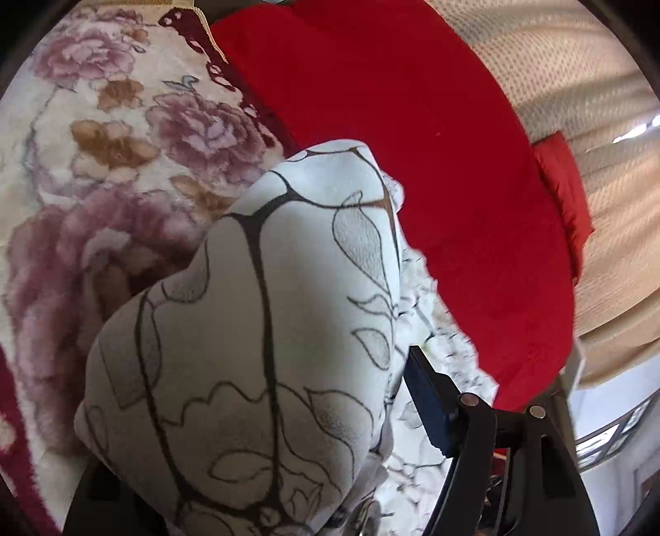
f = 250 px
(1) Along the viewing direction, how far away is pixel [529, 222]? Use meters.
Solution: Roughly 0.439 meters.
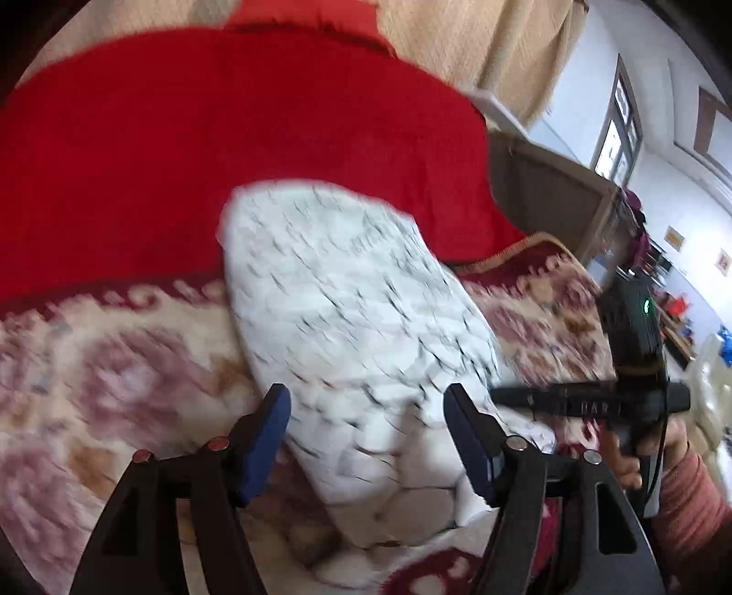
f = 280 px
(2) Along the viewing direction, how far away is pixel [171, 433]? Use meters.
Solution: Roughly 0.168 meters.
